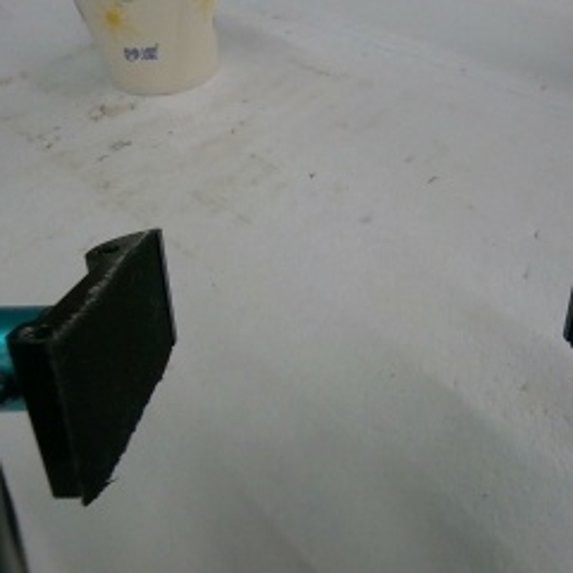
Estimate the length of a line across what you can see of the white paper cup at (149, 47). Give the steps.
Physical size ≈ 5.1 cm
Edges: (99, 47), (216, 47)
Size in the image = 216 - 99 = 117 px
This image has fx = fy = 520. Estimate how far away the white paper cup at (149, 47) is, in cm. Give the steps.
Depth = focal length * physical size / size in the image = 520 * 5.1 / 117 = 22.7 cm
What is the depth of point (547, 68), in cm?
24.0
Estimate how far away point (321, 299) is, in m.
0.151
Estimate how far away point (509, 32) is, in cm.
26.8
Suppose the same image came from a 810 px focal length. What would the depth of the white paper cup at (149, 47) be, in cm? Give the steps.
Depth = focal length * physical size / size in the image = 810 * 5.1 / 117 = 35.3 cm
